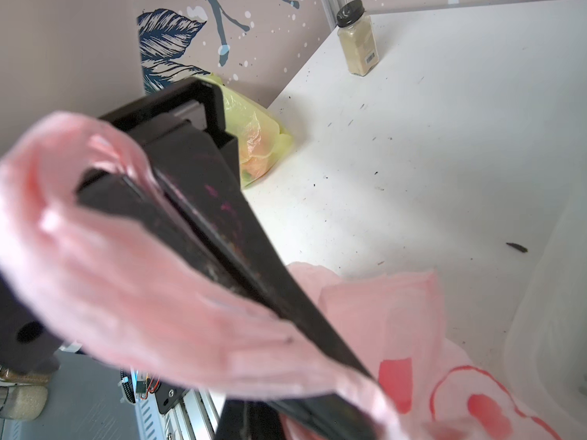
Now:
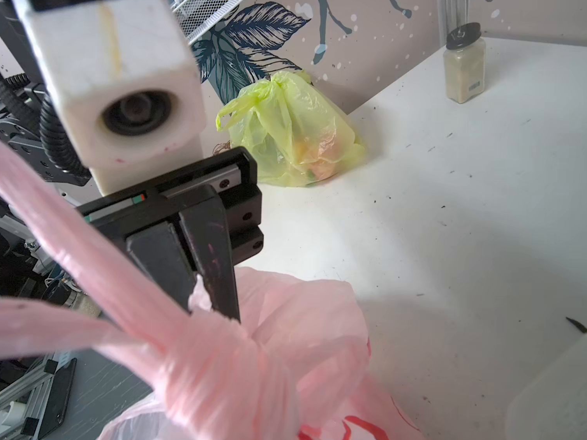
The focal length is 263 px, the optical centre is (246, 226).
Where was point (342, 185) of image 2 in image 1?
[280, 177]
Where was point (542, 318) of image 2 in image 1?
[488, 250]
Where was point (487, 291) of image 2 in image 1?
[437, 240]
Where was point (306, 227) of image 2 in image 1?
hidden
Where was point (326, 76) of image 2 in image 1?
[237, 76]
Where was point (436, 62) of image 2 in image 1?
[333, 42]
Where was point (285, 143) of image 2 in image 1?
hidden
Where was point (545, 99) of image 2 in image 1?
[430, 57]
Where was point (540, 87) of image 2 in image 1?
[422, 48]
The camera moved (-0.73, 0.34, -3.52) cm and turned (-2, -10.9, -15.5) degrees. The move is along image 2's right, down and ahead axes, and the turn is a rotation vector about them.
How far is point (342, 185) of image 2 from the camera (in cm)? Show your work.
In image 1: (280, 177)
Lens distortion: small
With the camera's turn undone = (280, 177) rotated by (2, 10.9, 15.5) degrees = (347, 183)
Parallax in x = 347 - 342 = 5 px, too small to triangulate
Depth ≈ 51.1 cm
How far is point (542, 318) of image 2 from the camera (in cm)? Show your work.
In image 1: (488, 250)
Lens distortion: small, but non-square pixels can throw off triangulation
Depth ≈ 26.2 cm
